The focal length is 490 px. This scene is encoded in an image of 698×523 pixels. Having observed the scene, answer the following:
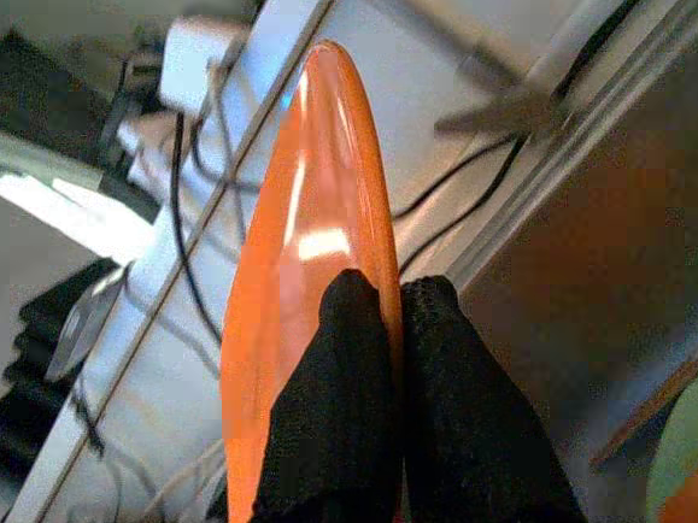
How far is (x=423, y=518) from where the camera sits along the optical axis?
6.4 centimetres

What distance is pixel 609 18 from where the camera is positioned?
343 mm

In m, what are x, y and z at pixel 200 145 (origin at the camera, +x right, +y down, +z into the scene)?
(-0.128, -0.100, 0.415)

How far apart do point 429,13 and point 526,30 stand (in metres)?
0.095

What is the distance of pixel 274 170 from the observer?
0.678 feet

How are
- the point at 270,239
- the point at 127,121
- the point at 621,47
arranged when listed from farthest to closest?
the point at 127,121, the point at 621,47, the point at 270,239

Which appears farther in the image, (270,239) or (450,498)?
(270,239)

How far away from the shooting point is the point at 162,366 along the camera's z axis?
547mm

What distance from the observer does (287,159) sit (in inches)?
7.55

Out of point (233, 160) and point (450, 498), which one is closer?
point (450, 498)

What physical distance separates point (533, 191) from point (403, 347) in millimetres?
273

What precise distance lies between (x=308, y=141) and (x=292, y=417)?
0.123 metres

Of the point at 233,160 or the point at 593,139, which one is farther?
the point at 233,160

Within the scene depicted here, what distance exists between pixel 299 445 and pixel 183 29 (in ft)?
1.232

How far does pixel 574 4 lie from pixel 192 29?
0.289m

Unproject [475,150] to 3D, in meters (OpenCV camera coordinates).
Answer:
(0.104, -0.092, 0.393)

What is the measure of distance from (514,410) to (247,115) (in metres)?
0.381

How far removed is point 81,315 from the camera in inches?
18.44

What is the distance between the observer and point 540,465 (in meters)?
0.060

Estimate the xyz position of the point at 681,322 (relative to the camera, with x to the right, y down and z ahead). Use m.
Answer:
(0.223, 0.041, 0.316)

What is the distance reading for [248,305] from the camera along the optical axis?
233 mm

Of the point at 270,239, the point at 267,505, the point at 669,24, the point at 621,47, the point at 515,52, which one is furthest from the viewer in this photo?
the point at 515,52

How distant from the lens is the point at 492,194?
0.385 meters
